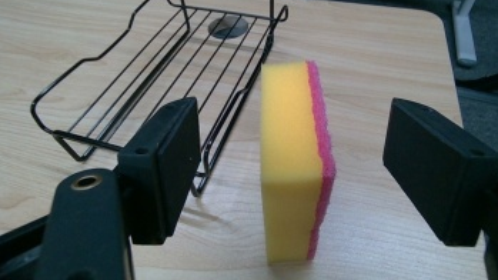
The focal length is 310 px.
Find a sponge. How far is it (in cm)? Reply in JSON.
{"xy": [291, 157], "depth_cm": 12.3}
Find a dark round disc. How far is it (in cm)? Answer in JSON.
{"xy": [229, 26], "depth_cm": 37.9}
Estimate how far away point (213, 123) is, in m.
0.28
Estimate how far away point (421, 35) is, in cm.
35.5
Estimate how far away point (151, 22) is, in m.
0.40
